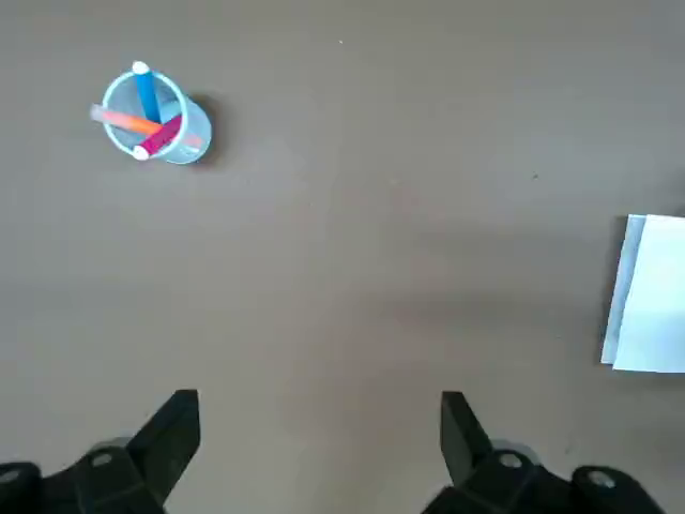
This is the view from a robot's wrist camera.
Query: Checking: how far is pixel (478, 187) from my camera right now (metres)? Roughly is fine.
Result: The camera is 0.55 metres from pixel (478, 187).
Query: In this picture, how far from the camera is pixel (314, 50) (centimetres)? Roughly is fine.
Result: Close to 52 centimetres.
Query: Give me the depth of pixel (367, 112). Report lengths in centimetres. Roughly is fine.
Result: It's roughly 53 centimetres from the lens.
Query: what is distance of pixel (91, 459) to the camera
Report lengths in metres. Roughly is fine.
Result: Roughly 0.10 metres.
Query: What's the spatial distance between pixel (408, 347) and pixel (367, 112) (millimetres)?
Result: Estimated: 318 millimetres.
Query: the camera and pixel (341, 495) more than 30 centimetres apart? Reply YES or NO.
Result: YES
